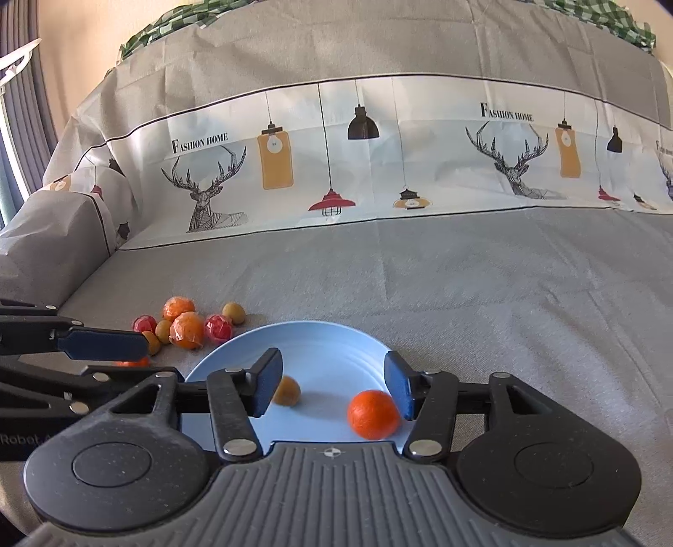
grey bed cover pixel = (463,286)
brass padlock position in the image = Not in the image.
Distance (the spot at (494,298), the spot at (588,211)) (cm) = 36.2
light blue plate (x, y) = (337,337)
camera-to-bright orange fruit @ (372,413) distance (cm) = 20.2
